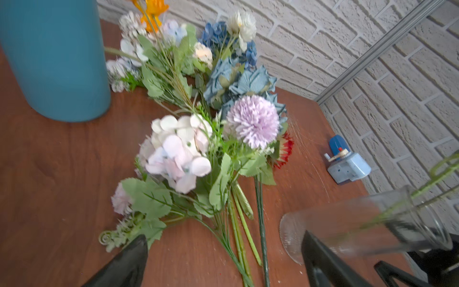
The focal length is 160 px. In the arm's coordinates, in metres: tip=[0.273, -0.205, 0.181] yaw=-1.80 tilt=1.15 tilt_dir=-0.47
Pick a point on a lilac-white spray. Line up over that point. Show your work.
Lilac-white spray: at (178, 153)
Going straight down, the gripper lands at: (167, 257)
Gap right in the picture ~ -0.029 m, after correcting for the viewing angle (in raw pixels, the point is right of the landing spot)
Gap up in the picture ~ 0.072 m
Picture right, in the arm's axes = (cos(yaw), sin(yaw)) = (cos(-1.80), sin(-1.80)) = (-0.227, -0.974)
Picture up, in the arm's axes = (-sin(yaw), cos(yaw)) = (0.974, -0.227)
Move = gap right * picture right + gap up * picture up = -0.029 * (-0.227, -0.974) + 0.072 * (0.974, -0.227) = (0.077, 0.012) m
Target = tip + move = (0.273, -0.205) + (0.077, 0.012) = (0.350, -0.193) m
Distance to move = sqrt(0.077**2 + 0.012**2) = 0.078 m
Lined up before moving (within 0.02 m)? 0.078 >= 0.02, so no
